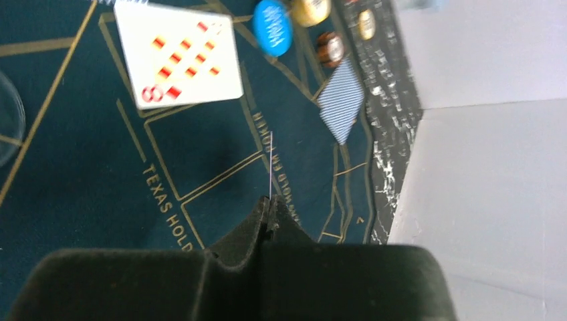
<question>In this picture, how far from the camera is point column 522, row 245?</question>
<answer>Around 18.8 in.</answer>
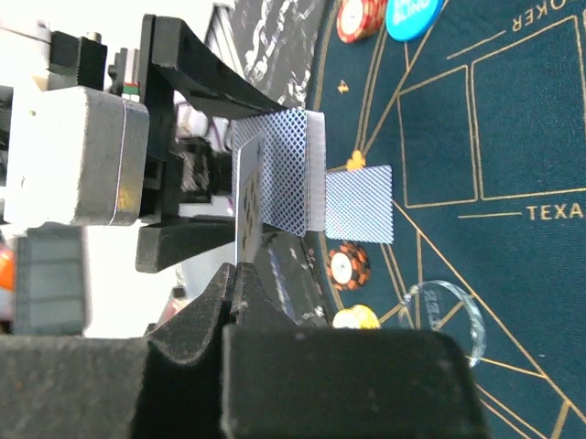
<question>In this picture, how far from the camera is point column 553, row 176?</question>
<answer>Around 8.9 in.</answer>
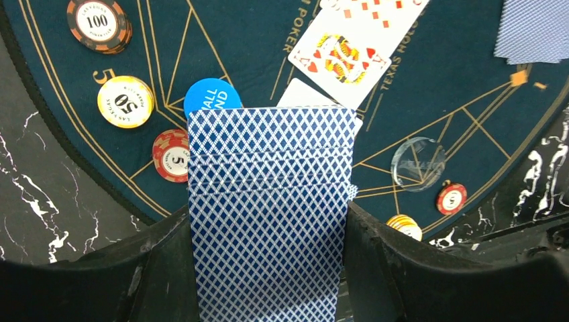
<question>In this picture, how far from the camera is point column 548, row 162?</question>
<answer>Around 15.0 in.</answer>
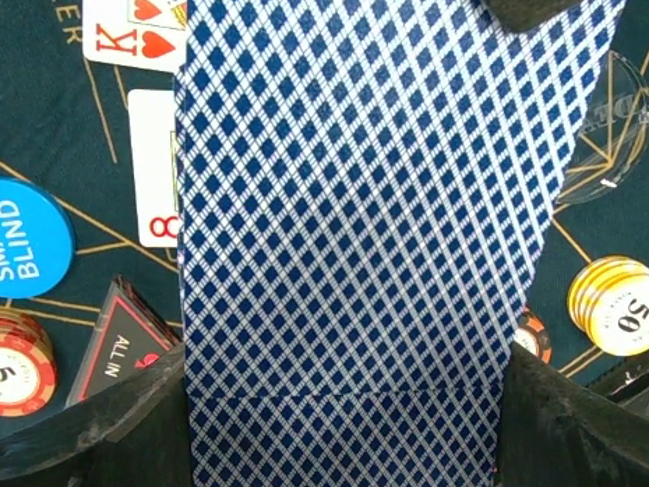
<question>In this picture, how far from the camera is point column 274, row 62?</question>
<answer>Around 3.4 in.</answer>
